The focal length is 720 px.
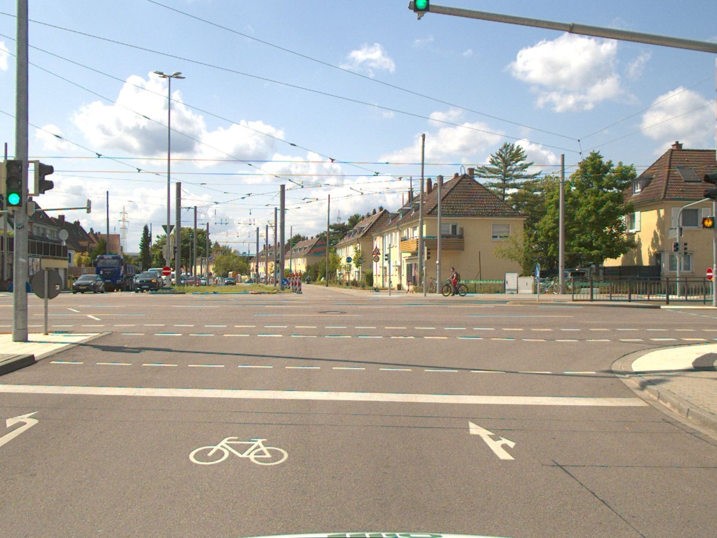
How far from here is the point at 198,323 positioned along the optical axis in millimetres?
17353

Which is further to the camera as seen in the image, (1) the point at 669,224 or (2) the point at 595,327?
(1) the point at 669,224

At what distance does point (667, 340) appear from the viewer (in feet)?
50.3

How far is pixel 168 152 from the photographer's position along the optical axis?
48.8 m

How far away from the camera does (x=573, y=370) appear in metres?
11.2

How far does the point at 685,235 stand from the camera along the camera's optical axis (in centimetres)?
4946

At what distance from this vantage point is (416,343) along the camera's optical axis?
14174 millimetres

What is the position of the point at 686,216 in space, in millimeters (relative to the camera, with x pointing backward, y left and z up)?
(-49655, -22322, 3394)

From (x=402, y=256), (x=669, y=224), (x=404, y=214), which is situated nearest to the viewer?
(x=669, y=224)

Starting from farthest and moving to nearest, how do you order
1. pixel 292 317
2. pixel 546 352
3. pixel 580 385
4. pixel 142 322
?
pixel 292 317, pixel 142 322, pixel 546 352, pixel 580 385

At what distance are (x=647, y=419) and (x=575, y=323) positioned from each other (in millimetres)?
11076

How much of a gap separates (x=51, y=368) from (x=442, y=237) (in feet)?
176

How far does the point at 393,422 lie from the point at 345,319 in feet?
37.1

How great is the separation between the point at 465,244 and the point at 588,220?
17113 millimetres

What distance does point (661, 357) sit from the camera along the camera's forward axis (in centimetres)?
1256

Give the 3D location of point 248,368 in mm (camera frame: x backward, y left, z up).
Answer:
(-10651, 1618, -1392)

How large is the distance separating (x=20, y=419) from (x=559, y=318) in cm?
1538

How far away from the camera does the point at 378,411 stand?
25.7 ft

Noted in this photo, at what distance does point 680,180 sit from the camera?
167 feet

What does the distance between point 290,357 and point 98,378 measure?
335 centimetres

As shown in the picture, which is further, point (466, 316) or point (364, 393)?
point (466, 316)

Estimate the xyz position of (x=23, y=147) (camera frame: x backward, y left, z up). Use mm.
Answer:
(-13119, 6123, 2118)

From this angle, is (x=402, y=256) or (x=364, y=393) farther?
(x=402, y=256)
